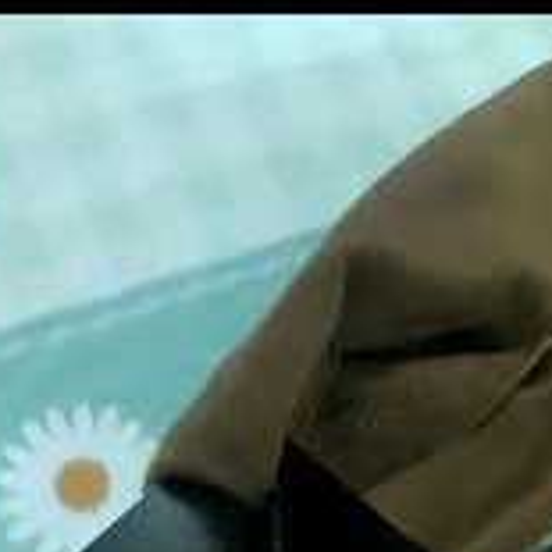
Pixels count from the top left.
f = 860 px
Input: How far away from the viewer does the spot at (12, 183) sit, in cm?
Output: 66.0 centimetres
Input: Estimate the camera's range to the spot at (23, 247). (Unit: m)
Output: 0.643 metres
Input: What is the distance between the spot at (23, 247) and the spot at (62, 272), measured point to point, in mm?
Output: 35 millimetres
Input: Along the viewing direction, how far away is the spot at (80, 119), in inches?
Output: 27.2 inches
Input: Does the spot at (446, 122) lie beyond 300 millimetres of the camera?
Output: Yep
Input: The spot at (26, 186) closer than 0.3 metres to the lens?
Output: Nope
